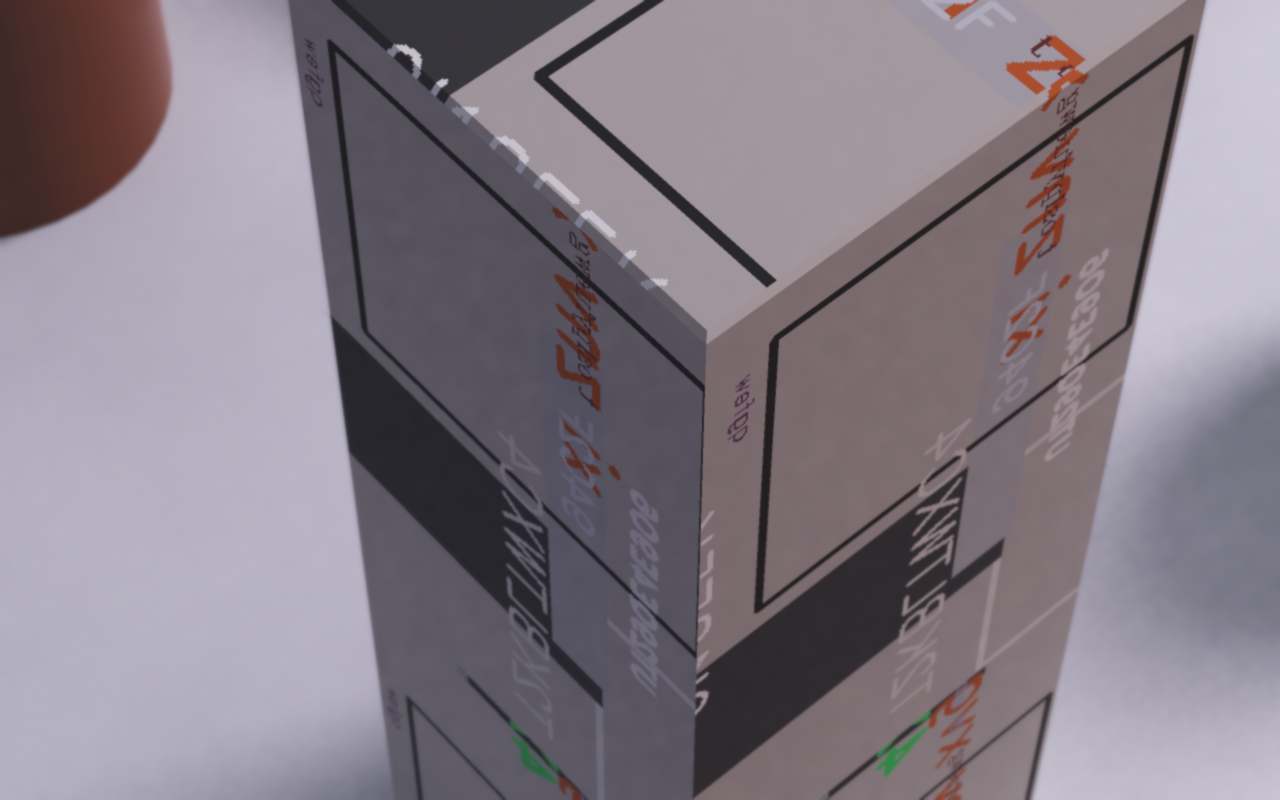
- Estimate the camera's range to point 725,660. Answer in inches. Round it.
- 15 inches
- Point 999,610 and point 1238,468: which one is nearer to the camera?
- point 999,610
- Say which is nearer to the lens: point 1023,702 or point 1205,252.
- point 1023,702
